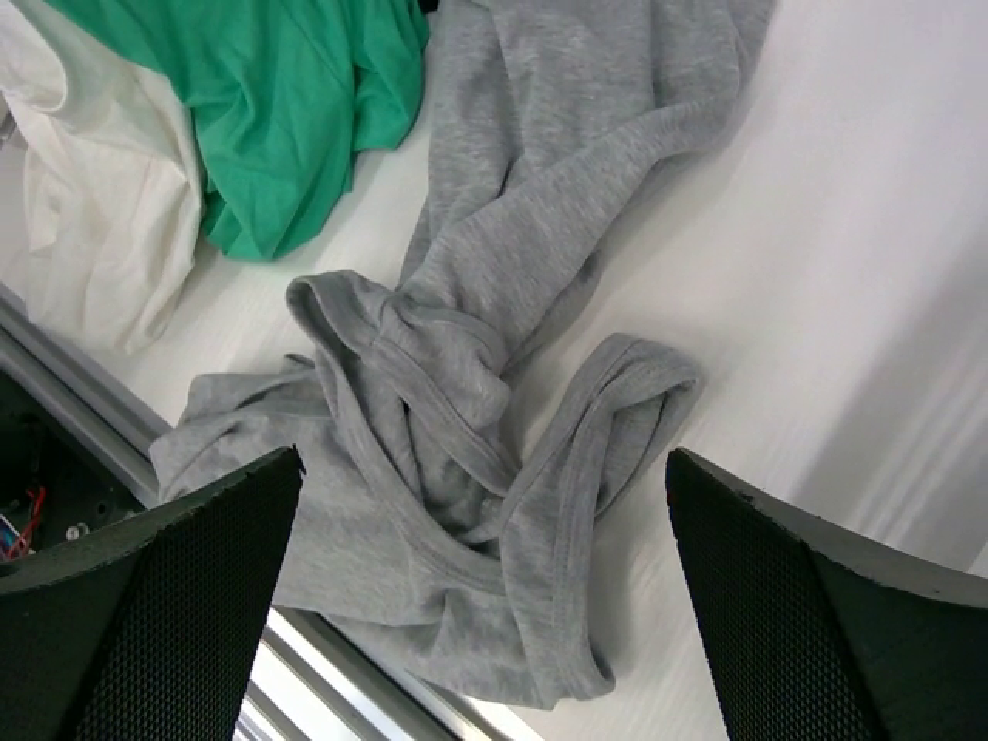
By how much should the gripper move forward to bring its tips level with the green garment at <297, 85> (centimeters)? 24.5 centimeters from the fingertips.
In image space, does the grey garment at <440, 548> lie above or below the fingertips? In the photo, the grey garment at <440, 548> is below the fingertips.
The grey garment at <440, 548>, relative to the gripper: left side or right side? Should be left.
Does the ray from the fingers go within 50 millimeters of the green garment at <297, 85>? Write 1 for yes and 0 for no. 0
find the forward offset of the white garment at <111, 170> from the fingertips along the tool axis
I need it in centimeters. 23.2 centimeters forward.
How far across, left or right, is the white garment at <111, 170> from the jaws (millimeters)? I'd say 215 millimeters left.
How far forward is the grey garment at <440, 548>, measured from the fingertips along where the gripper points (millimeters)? Close to 29 millimeters.
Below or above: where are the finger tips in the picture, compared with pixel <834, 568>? In the picture, the finger tips are above pixel <834, 568>.
